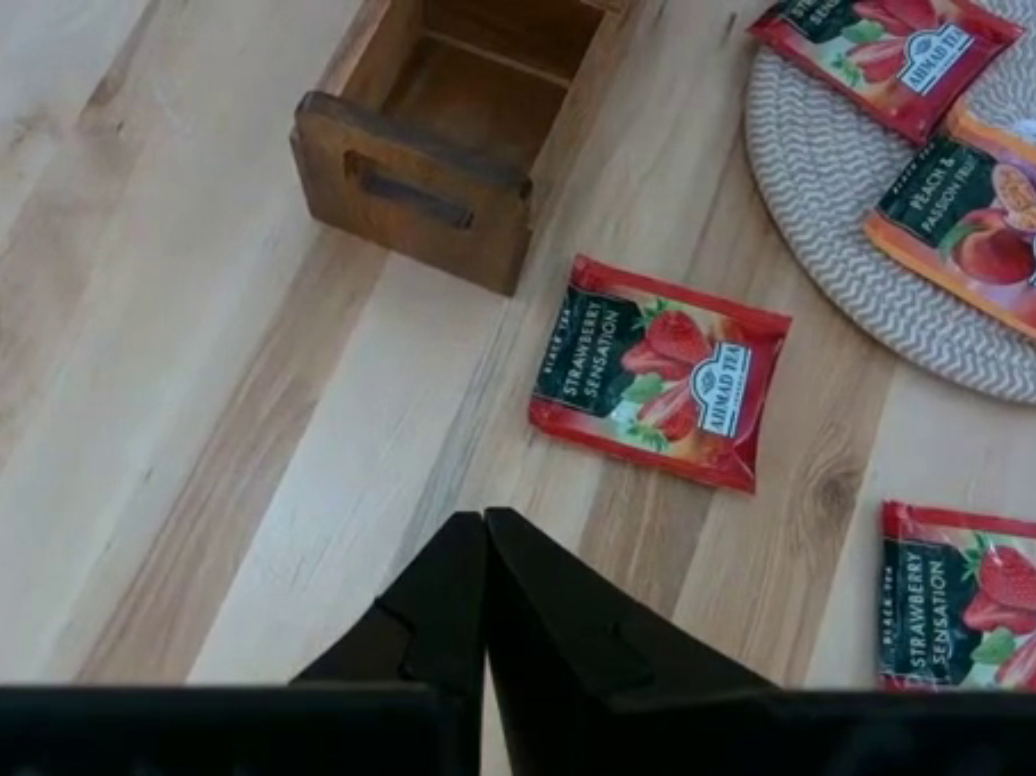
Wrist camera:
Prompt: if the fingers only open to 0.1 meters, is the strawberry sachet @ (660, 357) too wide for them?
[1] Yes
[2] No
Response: [2]

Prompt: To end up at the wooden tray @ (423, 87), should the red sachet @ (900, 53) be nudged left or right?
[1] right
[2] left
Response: [2]

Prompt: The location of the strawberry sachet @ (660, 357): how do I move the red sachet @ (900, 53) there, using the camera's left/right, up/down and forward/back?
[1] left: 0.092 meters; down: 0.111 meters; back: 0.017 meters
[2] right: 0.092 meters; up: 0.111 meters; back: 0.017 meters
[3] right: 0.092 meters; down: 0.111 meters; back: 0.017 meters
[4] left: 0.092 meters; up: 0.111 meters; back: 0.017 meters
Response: [1]

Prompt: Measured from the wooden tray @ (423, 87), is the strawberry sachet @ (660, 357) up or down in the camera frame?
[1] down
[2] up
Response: [1]

